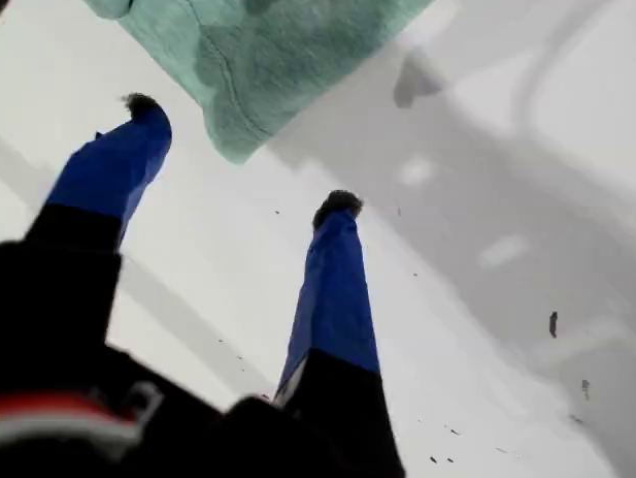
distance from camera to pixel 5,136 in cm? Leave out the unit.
26.5

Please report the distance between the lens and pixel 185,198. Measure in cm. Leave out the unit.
23.7

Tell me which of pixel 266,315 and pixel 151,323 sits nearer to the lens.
pixel 266,315

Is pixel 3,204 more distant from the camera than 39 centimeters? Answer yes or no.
no

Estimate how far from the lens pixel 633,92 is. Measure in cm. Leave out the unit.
13.8

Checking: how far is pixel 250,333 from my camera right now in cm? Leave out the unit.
27.2

